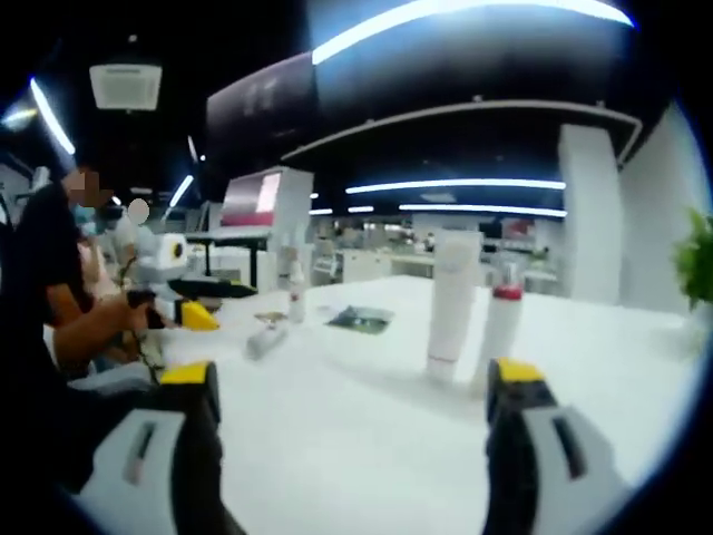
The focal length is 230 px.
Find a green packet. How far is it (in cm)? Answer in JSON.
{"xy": [360, 319], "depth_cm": 49.6}
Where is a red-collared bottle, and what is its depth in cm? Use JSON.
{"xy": [501, 323], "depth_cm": 20.5}
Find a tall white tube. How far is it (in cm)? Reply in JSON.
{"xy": [451, 300], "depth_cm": 24.5}
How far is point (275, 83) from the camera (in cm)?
63.7
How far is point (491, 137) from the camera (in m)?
2.712
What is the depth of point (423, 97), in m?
2.207
